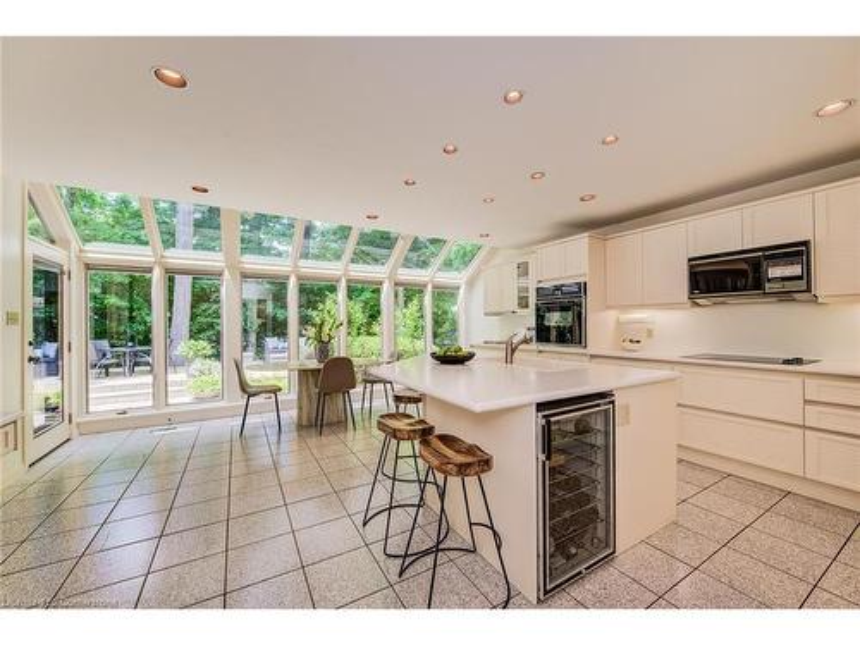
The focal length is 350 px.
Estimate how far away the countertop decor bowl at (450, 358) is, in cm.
280.2
